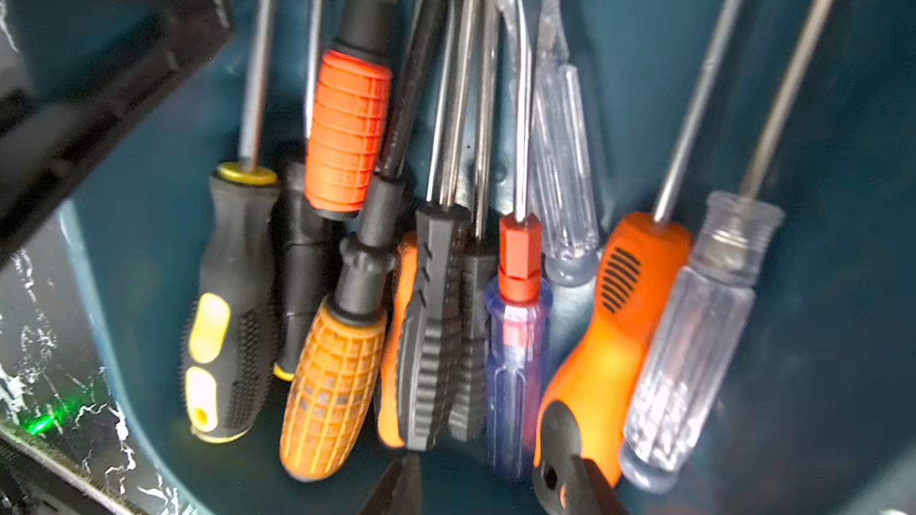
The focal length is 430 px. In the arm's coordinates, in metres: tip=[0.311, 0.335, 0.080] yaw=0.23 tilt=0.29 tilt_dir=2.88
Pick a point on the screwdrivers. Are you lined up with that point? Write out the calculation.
Screwdrivers: pixel (430, 281)
Going straight down, the gripper lands at: (531, 369)
Offset right in the image: about -0.030 m
Offset up in the image: about 0.026 m
Image right, in the arm's axes = (cos(yaw), sin(yaw)) = (cos(0.23), sin(0.23)) = (0.974, 0.228)
Image up, in the arm's axes = (-sin(yaw), cos(yaw)) = (-0.228, 0.974)
Move = offset right * image right + offset up * image up = -0.030 * (0.974, 0.228) + 0.026 * (-0.228, 0.974) = (-0.035, 0.018) m
Goal = tip + move = (0.311, 0.335) + (-0.035, 0.018) = (0.276, 0.353) m
Length of the move = sqrt((-0.035)^2 + 0.018^2) = 0.039 m
Lined up (within 0.02 m)? 0.039 >= 0.02, so no
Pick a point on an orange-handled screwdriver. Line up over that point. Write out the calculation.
Orange-handled screwdriver: pixel (614, 327)
Going straight down, the gripper lands at: (531, 369)
Offset right in the image: about 0.022 m
Offset up in the image: about 0.020 m
Image right, in the arm's axes = (cos(yaw), sin(yaw)) = (cos(0.23), sin(0.23)) = (0.974, 0.228)
Image up, in the arm's axes = (-sin(yaw), cos(yaw)) = (-0.228, 0.974)
Move = offset right * image right + offset up * image up = 0.022 * (0.974, 0.228) + 0.020 * (-0.228, 0.974) = (0.017, 0.024) m
Goal = tip + move = (0.311, 0.335) + (0.017, 0.024) = (0.328, 0.359) m
Length of the move = sqrt(0.017^2 + 0.024^2) = 0.029 m
Lined up already (within 0.02 m)? 0.029 >= 0.02, so no
